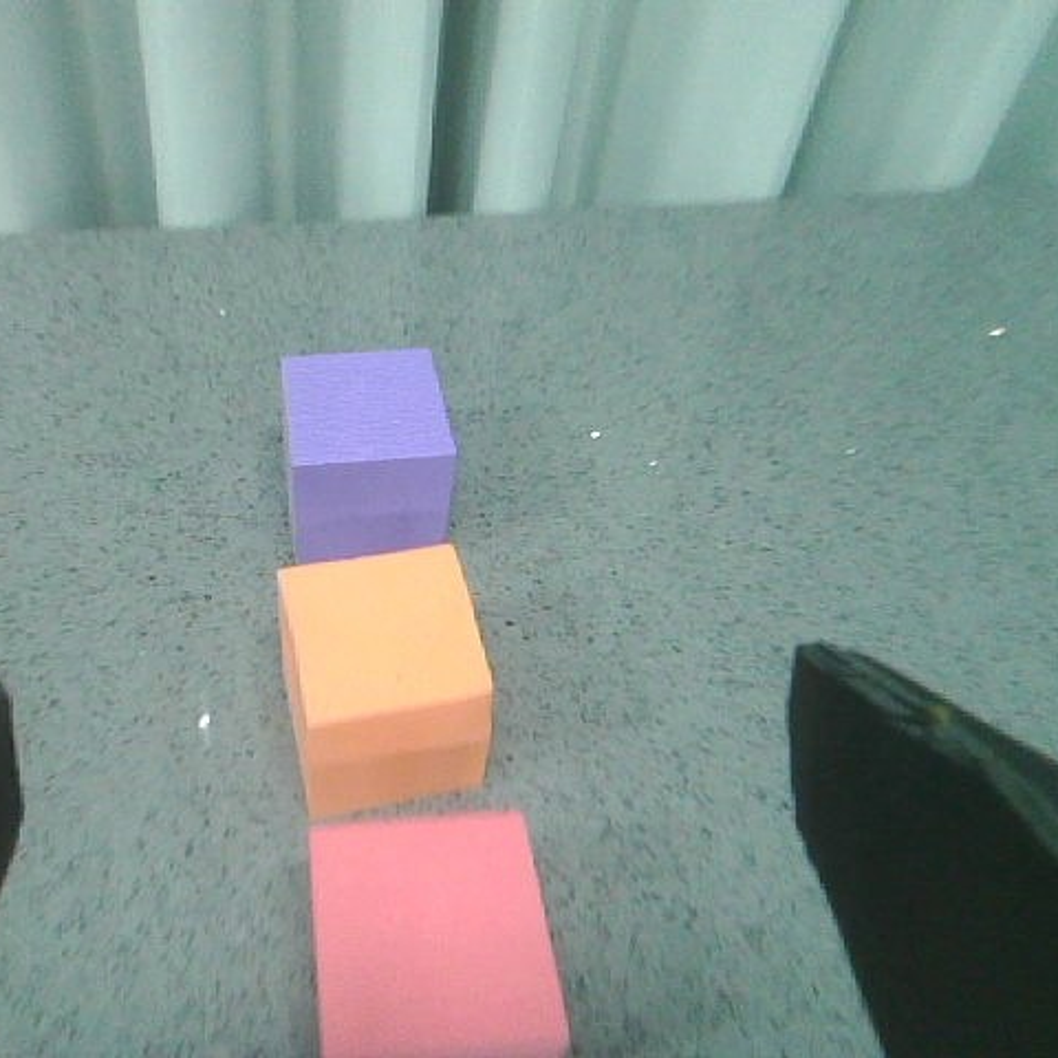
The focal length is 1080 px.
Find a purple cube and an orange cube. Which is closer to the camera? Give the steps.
Purple cube: at (369, 441), depth ≈ 39.6 cm
Orange cube: at (389, 682), depth ≈ 32.3 cm
Depths: 32.3 < 39.6
Closer to the camera: orange cube
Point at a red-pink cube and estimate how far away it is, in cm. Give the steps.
Location: (437, 968)
Opposite edges: (317, 948), (548, 933)
Apparent size = √((548 - 317)² + (948 - 933)²) = 231 px
True size ≈ 5.8 cm
Depth = focal length · true size / apparent size = 1080 · 5.8 / 231 = 27.1 cm
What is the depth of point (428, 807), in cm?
35.9
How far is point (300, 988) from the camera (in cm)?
32.2
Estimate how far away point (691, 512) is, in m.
0.463
